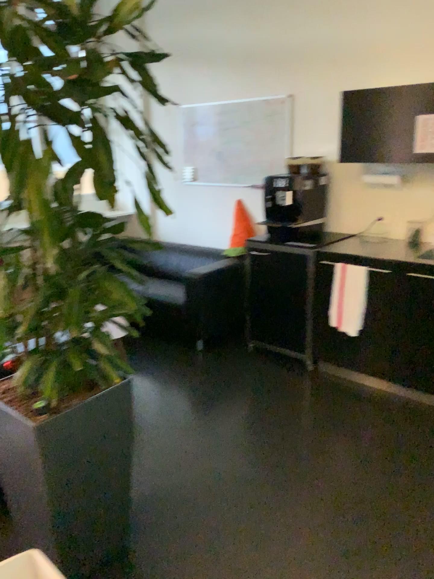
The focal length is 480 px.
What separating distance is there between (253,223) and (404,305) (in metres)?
1.64

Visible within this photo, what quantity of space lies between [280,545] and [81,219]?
1500mm

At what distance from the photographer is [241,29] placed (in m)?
3.59

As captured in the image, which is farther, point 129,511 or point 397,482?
point 397,482

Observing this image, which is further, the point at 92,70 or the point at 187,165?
the point at 187,165

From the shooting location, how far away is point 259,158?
394 cm

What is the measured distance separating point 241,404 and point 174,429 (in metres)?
0.49

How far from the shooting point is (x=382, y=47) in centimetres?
314

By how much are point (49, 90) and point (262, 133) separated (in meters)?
2.72

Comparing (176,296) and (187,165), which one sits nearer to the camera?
(176,296)

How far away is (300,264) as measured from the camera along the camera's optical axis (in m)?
3.25

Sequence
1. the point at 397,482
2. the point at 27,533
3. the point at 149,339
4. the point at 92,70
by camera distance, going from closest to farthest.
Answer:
the point at 92,70 → the point at 27,533 → the point at 397,482 → the point at 149,339

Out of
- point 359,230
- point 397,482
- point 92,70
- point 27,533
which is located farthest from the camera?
point 359,230

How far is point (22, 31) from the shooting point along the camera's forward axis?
142cm

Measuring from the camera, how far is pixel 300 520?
2068mm

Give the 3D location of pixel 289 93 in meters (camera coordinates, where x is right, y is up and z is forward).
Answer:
(0.56, 1.45, 3.65)

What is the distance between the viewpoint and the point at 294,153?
3742 millimetres

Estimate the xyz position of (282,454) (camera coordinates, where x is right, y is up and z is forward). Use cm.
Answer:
(35, -90, 252)

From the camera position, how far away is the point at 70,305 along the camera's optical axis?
1588mm

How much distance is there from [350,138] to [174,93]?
1971 mm

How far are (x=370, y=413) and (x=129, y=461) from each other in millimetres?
1592

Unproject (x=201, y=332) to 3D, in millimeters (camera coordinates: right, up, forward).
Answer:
(-117, -387, 3758)

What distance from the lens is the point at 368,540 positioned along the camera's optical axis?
6.43ft
